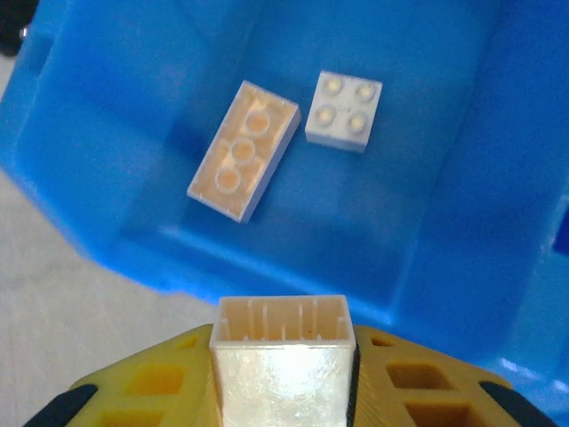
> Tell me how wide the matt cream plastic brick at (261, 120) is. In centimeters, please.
3.4 cm
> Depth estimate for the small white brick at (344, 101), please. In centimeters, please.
17.0 cm
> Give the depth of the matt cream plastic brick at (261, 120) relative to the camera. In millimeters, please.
174 mm
